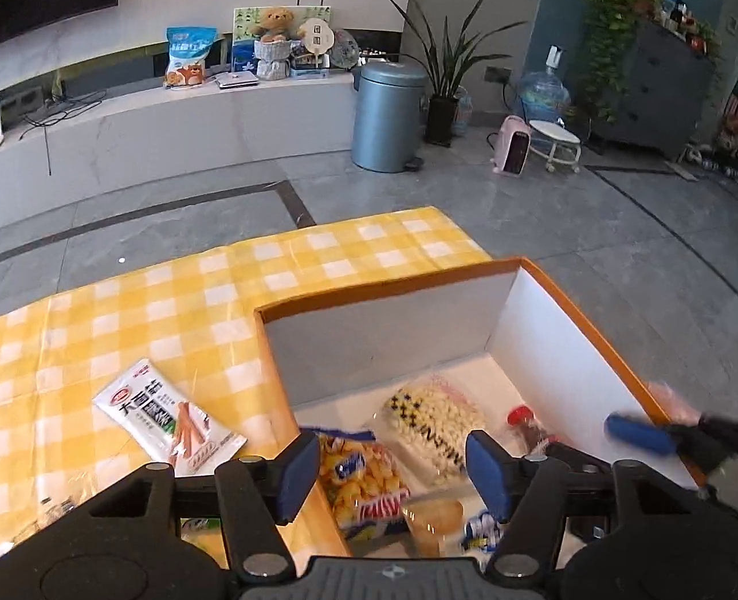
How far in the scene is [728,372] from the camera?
38.18 inches

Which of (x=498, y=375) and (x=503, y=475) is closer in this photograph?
(x=503, y=475)

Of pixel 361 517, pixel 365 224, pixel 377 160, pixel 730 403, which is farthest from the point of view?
pixel 377 160

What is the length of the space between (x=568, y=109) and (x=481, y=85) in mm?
479

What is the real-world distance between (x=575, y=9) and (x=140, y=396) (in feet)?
8.44

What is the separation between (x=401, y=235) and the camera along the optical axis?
1.708ft

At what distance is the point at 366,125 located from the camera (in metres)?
1.47

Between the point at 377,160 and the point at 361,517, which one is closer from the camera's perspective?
the point at 361,517

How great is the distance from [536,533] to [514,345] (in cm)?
30.5

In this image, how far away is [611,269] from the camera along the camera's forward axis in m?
1.26

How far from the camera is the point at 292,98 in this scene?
142.7 cm

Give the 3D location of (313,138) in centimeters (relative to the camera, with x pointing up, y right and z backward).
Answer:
(62.3, -21.9, -157.2)

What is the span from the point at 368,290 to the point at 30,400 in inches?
12.75

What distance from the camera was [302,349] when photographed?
285 millimetres

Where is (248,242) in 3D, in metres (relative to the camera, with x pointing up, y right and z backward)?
(0.068, -0.139, -0.482)

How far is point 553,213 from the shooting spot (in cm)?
149.5

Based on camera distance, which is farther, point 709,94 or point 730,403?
point 709,94

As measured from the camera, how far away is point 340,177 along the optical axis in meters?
1.48

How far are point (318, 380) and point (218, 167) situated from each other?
1.39m

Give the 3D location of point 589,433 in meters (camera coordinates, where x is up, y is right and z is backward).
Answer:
(-0.097, 0.164, -0.278)

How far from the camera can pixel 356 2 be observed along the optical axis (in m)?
1.47

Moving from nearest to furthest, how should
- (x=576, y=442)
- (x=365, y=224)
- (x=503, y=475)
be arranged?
(x=503, y=475), (x=576, y=442), (x=365, y=224)

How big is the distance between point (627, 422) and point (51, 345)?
19.35 inches
